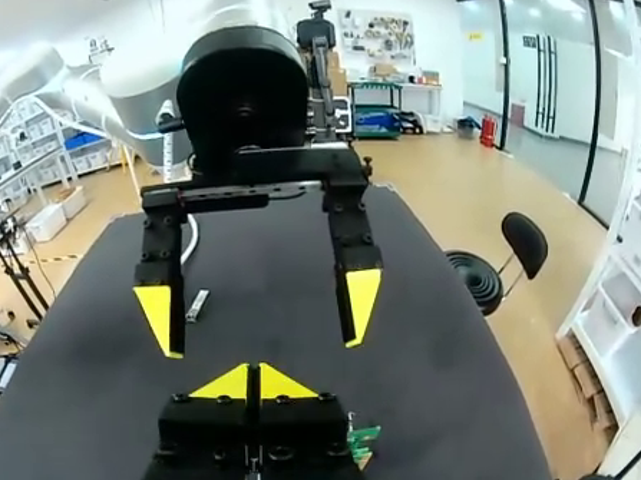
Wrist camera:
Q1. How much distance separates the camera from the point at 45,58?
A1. 295 mm

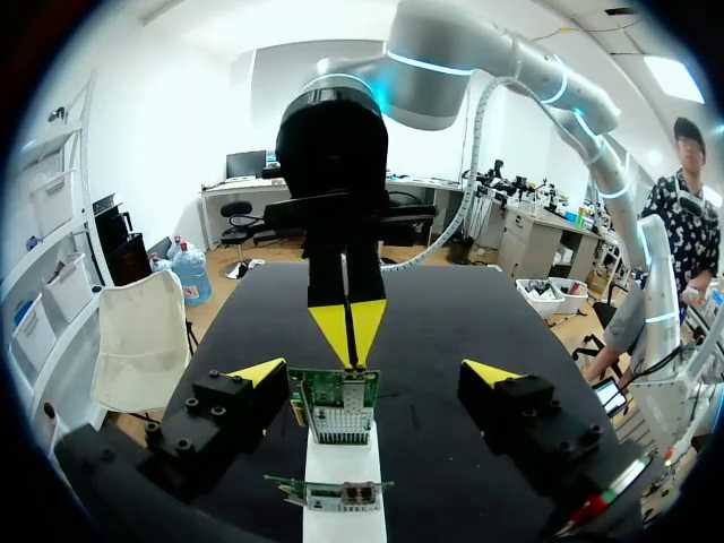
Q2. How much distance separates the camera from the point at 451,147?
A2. 2520 mm

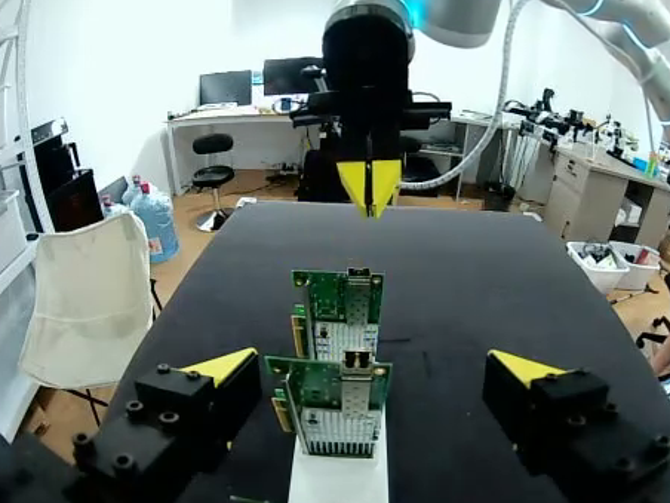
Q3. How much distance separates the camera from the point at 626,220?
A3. 1439 mm

